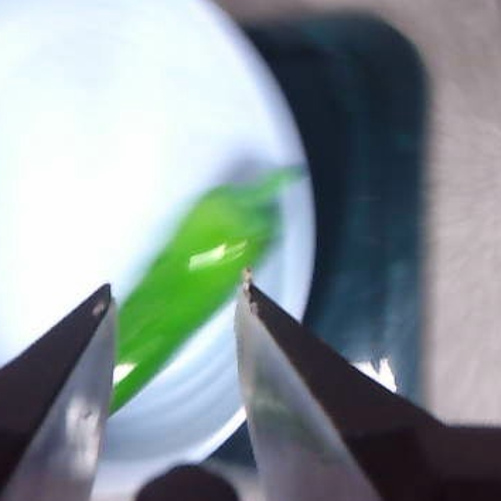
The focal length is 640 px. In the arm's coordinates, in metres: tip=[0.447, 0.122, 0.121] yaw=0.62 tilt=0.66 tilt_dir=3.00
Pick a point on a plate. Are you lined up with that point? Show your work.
Plate: pixel (24, 150)
Spot straight below the gripper: (329, 284)
Offset right in the picture ≈ -0.127 m
Offset up in the picture ≈ 0.049 m
Picture right, in the arm's axes = (cos(yaw), sin(yaw)) = (cos(0.62), sin(0.62)) = (0.814, 0.581)
Picture up, in the arm's axes = (-sin(yaw), cos(yaw)) = (-0.581, 0.814)
Move = offset right · picture right + offset up · picture up = -0.127 · (0.814, 0.581) + 0.049 · (-0.581, 0.814) = (-0.132, -0.034) m
Goal = tip + move = (0.447, 0.122) + (-0.132, -0.034) = (0.315, 0.088) m
Length of the move = √((-0.132)² + (-0.034)²) = 0.136 m
Lined up (within 0.02 m)? 0.136 ≥ 0.02, so no
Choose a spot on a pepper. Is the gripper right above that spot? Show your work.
Pepper: pixel (201, 273)
Spot straight below the gripper: (329, 284)
Offset right in the picture ≈ -0.033 m
Offset up in the picture ≈ 0.004 m
Picture right, in the arm's axes = (cos(yaw), sin(yaw)) = (cos(0.62), sin(0.62)) = (0.814, 0.581)
Picture up, in the arm's axes = (-sin(yaw), cos(yaw)) = (-0.581, 0.814)
Move = offset right · picture right + offset up · picture up = -0.033 · (0.814, 0.581) + 0.004 · (-0.581, 0.814) = (-0.029, -0.016) m
Goal = tip + move = (0.447, 0.122) + (-0.029, -0.016) = (0.418, 0.106) m
Length of the move = √((-0.029)² + (-0.016)²) = 0.033 m
Lined up (within 0.02 m)? 0.033 ≥ 0.02, so no
